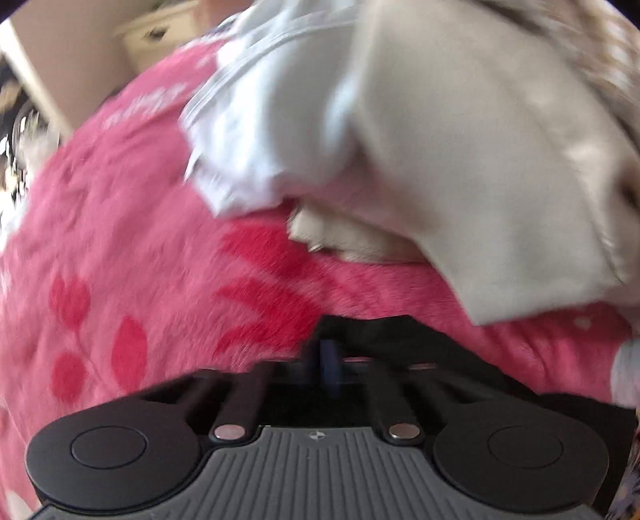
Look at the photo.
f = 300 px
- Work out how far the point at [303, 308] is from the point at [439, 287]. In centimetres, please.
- 8.0 centimetres or so.
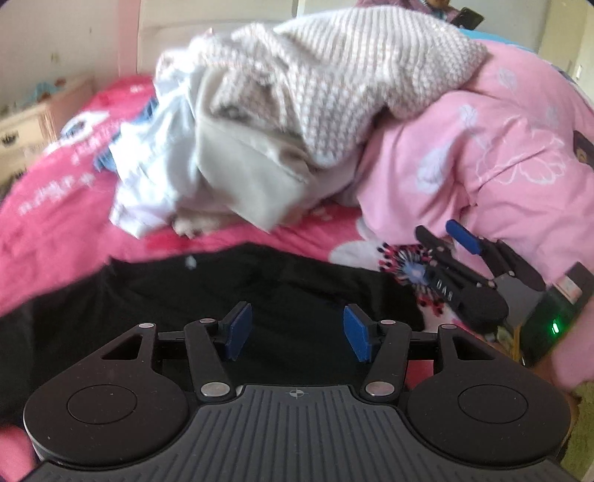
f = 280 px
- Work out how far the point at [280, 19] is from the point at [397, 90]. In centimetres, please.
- 93.2 centimetres or so.
